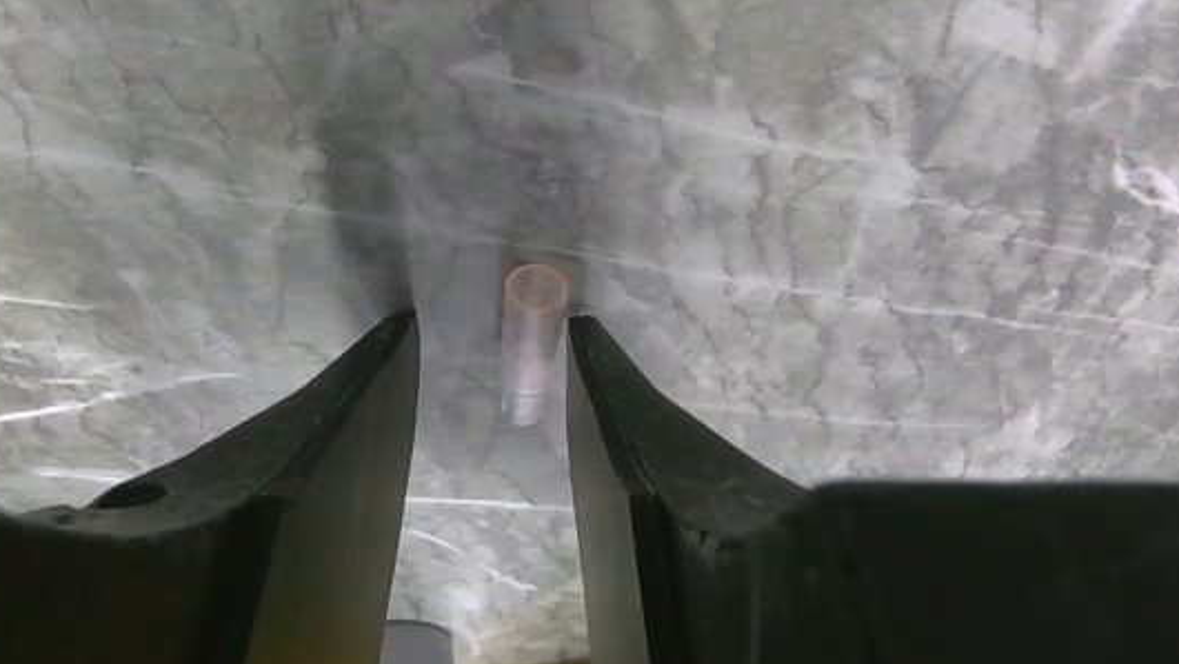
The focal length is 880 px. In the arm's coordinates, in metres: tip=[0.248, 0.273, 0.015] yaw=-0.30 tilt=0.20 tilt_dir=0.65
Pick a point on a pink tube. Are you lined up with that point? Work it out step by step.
Pink tube: pixel (533, 296)
Where the gripper would land: (486, 322)
Offset right in the picture ≈ 0.008 m
Offset up in the picture ≈ 0.007 m
Picture right, in the arm's axes = (cos(yaw), sin(yaw)) = (cos(-0.30), sin(-0.30)) = (0.955, -0.296)
Picture up, in the arm's axes = (-sin(yaw), cos(yaw)) = (0.296, 0.955)
Move = offset right × picture right + offset up × picture up = 0.008 × (0.955, -0.296) + 0.007 × (0.296, 0.955) = (0.010, 0.004) m
Goal = tip + move = (0.248, 0.273) + (0.010, 0.004) = (0.258, 0.277) m
Length of the move = √(0.010² + 0.004²) = 0.011 m
Lined up (within 0.02 m)? 0.011 < 0.02, so yes
